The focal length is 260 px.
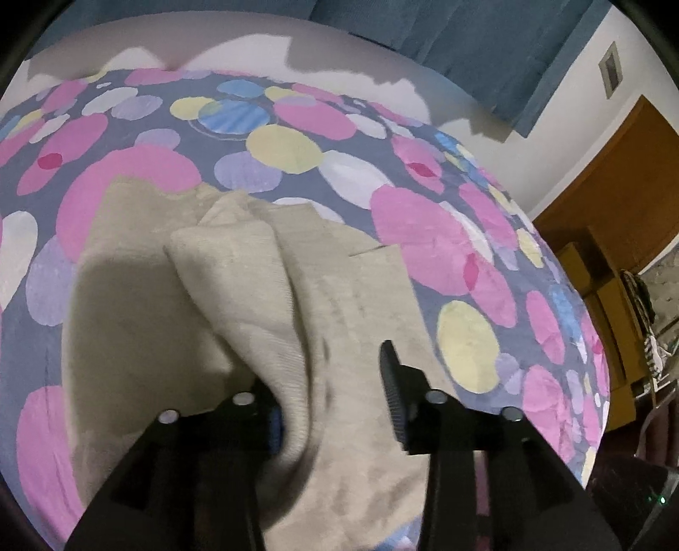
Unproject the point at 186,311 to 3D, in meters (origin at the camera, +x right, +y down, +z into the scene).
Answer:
(-0.094, 0.018, 0.139)

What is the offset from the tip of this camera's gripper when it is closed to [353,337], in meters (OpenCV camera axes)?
(0.010, 0.005, 0.056)

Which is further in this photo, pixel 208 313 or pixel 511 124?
pixel 511 124

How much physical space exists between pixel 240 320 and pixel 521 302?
15.17 inches

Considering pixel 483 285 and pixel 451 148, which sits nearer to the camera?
pixel 483 285

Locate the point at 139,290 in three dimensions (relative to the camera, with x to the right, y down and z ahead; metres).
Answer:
(-0.129, 0.005, 0.131)

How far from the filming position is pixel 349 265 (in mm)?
223

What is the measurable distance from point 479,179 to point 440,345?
554mm

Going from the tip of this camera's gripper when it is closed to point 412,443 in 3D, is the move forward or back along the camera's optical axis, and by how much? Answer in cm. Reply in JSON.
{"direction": "back", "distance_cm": 6.1}

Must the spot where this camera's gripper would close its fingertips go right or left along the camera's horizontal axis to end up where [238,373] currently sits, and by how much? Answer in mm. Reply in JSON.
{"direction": "left", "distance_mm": 58}

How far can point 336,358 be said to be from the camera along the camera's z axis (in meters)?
0.172

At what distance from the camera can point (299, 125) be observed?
1.105 ft

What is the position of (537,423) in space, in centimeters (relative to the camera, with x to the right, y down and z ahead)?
(23.2, 16.6, 20.6)

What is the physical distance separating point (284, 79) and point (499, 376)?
2.307 feet

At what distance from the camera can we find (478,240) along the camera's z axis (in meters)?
0.359

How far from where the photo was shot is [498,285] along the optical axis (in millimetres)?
322

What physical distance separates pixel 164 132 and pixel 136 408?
0.993ft

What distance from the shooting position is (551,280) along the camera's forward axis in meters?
0.435

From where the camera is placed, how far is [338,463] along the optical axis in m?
0.127

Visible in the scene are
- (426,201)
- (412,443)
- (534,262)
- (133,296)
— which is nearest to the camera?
(412,443)

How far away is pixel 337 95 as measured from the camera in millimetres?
495

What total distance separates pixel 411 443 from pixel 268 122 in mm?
390

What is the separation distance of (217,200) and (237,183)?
2.01 inches

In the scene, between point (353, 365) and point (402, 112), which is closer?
point (353, 365)

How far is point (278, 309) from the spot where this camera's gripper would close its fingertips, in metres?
0.041

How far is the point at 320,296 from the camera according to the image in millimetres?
194

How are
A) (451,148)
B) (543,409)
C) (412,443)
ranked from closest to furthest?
(412,443) → (543,409) → (451,148)
